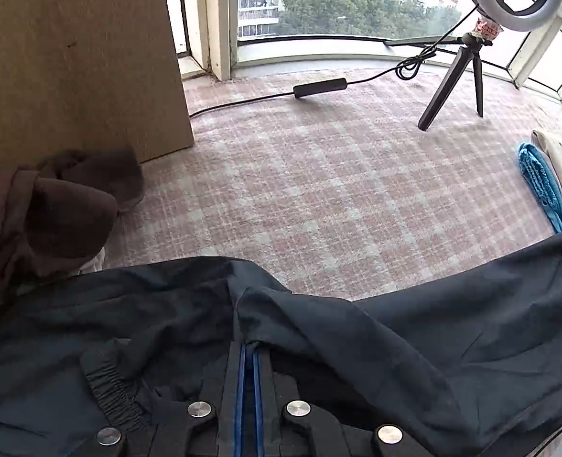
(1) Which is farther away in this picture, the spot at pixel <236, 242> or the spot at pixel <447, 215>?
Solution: The spot at pixel <447, 215>
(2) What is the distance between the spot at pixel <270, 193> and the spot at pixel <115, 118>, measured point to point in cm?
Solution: About 17.0 centimeters
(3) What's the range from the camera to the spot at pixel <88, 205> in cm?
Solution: About 18.7 centimeters
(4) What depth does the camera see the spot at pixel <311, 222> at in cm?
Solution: About 27.0 centimeters
